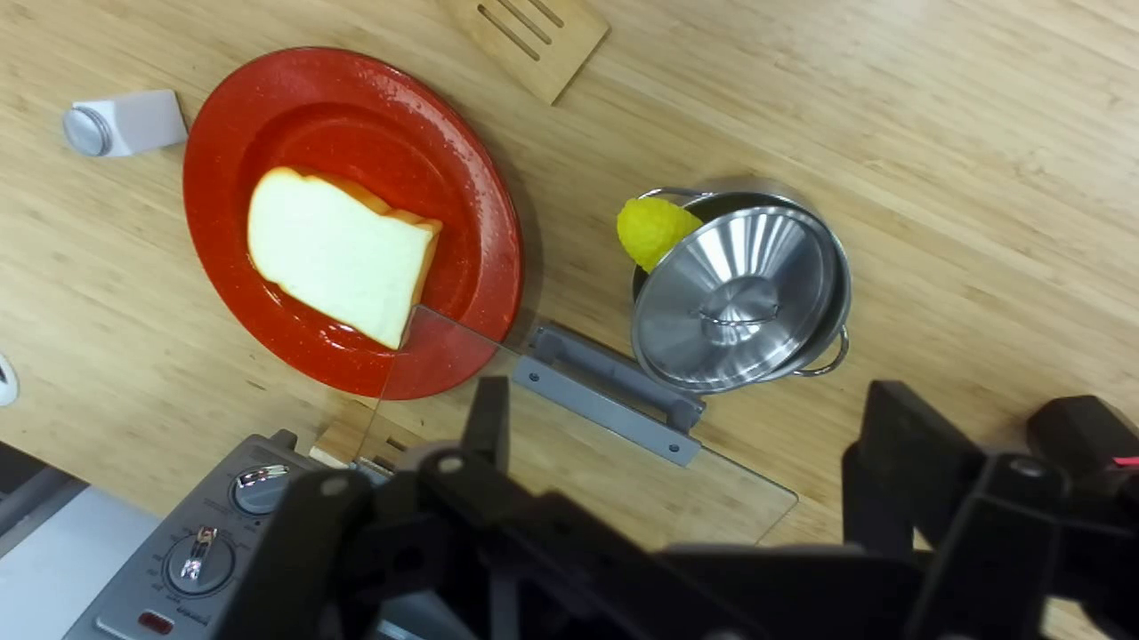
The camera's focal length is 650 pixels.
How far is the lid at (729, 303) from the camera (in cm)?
34.9
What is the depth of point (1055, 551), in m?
0.088
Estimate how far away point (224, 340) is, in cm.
56.5
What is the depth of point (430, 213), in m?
0.455
